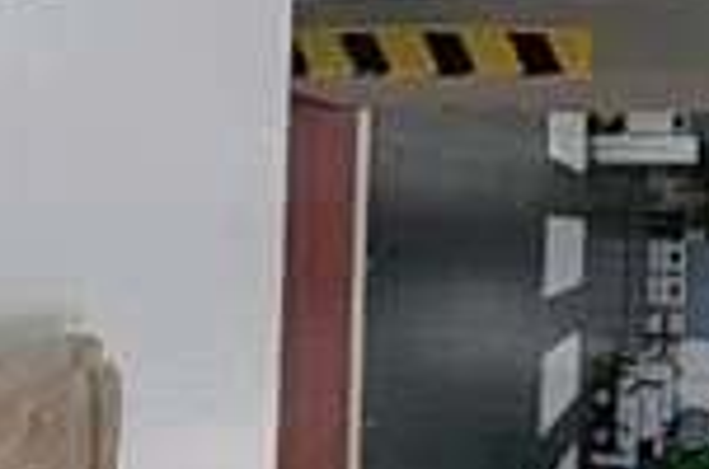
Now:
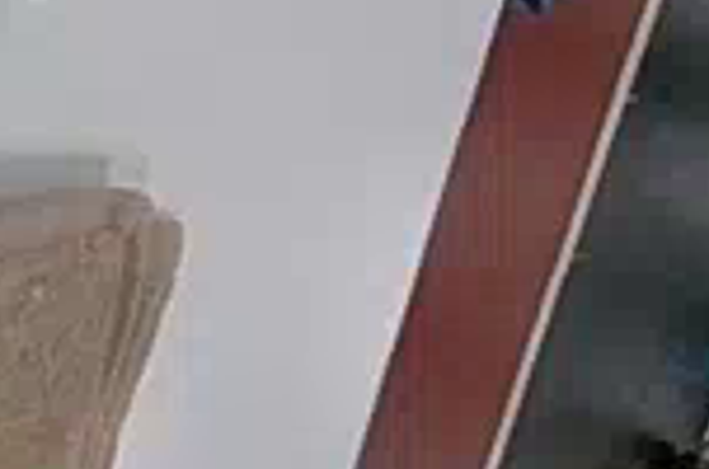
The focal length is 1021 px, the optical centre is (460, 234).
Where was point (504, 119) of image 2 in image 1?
hidden
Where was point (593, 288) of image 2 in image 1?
[389, 454]
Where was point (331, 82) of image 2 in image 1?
[187, 238]
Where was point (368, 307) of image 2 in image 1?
[251, 424]
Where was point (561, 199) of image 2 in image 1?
[333, 377]
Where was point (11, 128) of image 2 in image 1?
out of view
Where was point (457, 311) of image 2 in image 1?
out of view
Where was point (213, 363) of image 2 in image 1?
out of view
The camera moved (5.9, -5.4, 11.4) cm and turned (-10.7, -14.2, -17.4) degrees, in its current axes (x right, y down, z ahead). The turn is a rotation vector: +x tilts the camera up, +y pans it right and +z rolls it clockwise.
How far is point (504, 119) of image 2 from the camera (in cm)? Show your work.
In image 1: hidden, so can't triangulate
Estimated depth ≈ 267.8 cm
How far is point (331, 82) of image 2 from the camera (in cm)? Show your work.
In image 1: (187, 238)
Lens distortion: small
Corrected for the turn = (187, 238) rotated by (10.7, 14.2, 17.4) degrees = (480, 7)
Parallax in x = 480 − 331 = 149 px
Pixels from centre = 480 − 460 = 20 px
Depth = (focal length × move right − pixels from centre × move ahead) ÷ parallax = (1021 × 5.9 − 20 × 11.4) ÷ 149 = (6023.9 − 228) ÷ 149 = 5795.9 ÷ 149 = 38.9 cm
